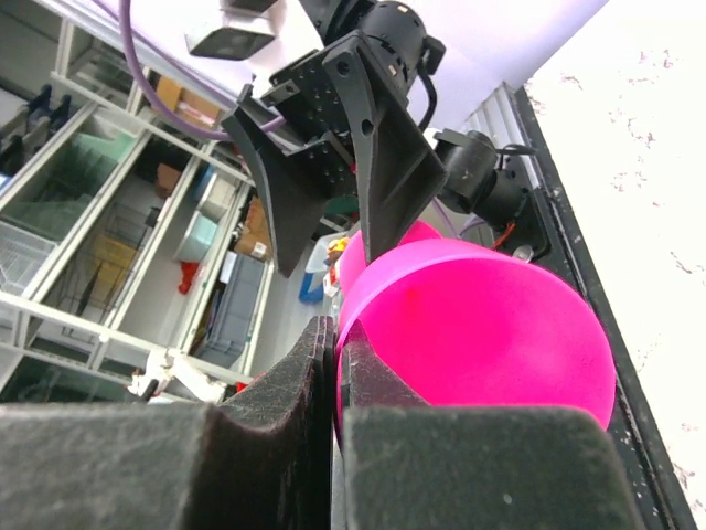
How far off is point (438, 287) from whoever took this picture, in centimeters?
17.0 centimeters or so.

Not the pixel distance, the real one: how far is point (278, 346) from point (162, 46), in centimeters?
I'd say 214.6 centimeters.

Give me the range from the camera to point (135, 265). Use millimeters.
2117 millimeters from the camera.

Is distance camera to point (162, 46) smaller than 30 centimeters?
no

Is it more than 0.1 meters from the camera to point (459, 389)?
yes

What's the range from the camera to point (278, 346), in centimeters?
About 267.5 centimeters.

